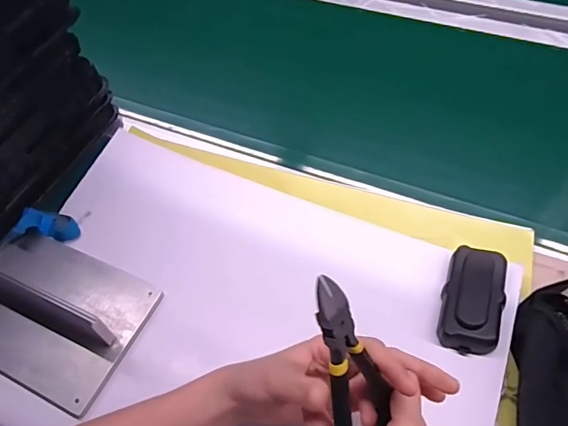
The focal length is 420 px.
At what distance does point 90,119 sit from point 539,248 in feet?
1.83

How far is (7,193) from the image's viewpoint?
1.507 feet

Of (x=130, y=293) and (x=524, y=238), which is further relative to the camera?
(x=524, y=238)

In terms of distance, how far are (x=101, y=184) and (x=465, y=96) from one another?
71.6cm

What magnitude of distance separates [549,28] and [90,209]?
0.75m

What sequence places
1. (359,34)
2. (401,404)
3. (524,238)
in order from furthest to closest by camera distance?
(359,34) > (524,238) > (401,404)

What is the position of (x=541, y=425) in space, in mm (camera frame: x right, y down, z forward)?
(207, 175, 345)

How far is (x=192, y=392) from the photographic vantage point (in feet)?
1.04

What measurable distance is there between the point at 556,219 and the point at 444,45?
17.05 inches

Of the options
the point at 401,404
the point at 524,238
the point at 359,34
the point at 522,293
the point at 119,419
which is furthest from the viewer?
the point at 359,34

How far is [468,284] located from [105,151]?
17.45 inches

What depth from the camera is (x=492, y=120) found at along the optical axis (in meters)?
0.90

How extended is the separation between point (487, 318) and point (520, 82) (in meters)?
0.62

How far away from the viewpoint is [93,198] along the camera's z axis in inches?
19.65

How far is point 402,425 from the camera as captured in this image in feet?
0.86

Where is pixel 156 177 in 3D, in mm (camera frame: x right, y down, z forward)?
(-156, -41, 509)

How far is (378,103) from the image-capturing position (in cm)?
93.9

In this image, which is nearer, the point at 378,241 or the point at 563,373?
the point at 563,373

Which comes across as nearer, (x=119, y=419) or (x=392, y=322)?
(x=119, y=419)

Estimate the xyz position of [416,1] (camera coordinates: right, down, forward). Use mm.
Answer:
(221, -355, 793)

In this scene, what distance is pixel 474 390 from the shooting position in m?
0.37

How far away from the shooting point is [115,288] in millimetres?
428

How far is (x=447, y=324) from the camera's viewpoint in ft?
1.29
